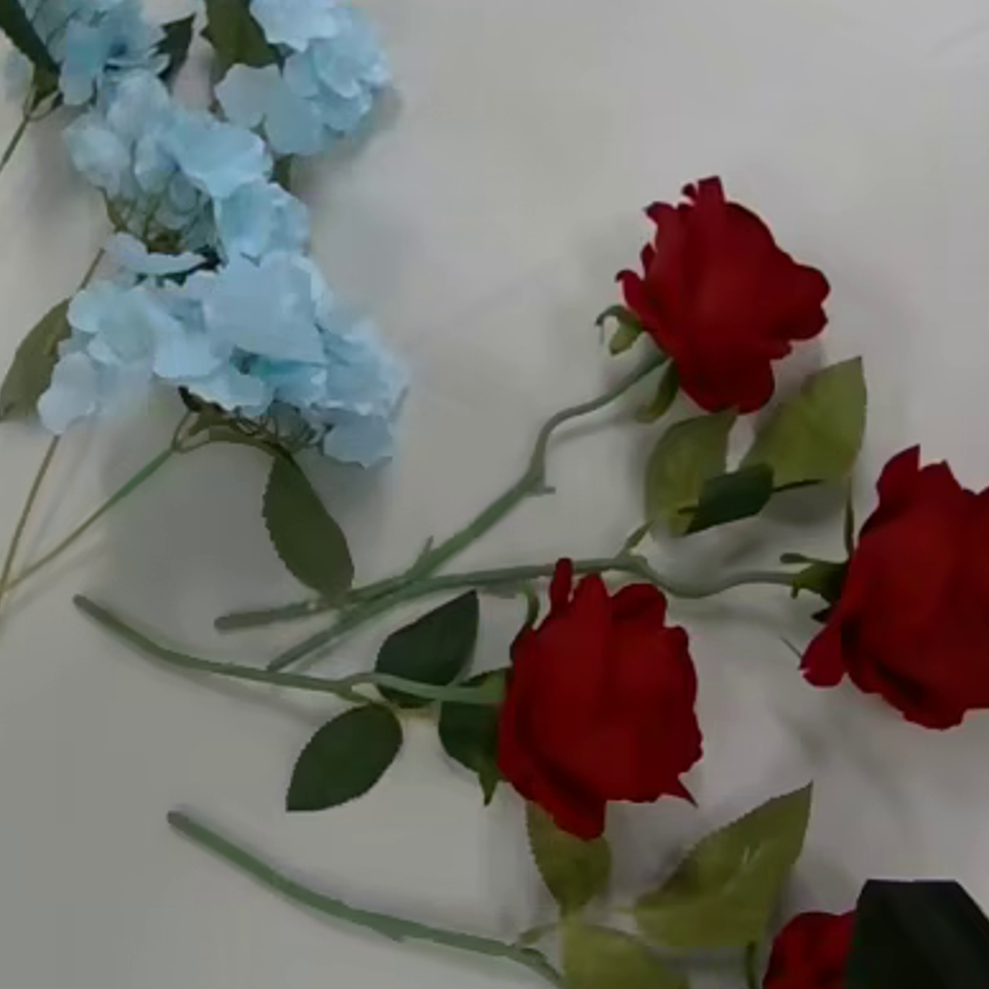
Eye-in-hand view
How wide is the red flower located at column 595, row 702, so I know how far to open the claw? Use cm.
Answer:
I'd put it at 6.2 centimetres.
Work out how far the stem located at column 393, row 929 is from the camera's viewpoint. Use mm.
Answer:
The stem located at column 393, row 929 sits about 380 millimetres away.
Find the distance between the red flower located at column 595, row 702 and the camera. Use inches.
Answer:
About 12.7 inches from the camera.
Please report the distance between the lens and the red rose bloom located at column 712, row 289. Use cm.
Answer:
Roughly 39.0 centimetres from the viewpoint.
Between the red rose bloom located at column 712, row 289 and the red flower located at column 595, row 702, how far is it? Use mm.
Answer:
Best guess: 168 millimetres.
